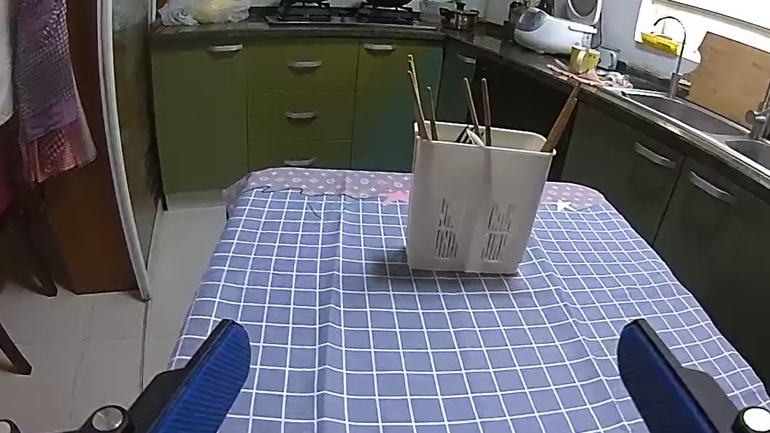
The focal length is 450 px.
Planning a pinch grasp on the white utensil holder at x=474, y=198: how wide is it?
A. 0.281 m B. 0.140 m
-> B
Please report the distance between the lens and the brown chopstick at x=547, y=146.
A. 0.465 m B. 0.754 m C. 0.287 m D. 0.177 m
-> A
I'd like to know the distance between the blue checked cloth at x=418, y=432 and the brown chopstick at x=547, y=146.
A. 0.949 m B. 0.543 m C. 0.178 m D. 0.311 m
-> D
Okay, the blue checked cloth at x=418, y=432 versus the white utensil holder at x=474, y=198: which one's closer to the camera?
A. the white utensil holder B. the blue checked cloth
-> B
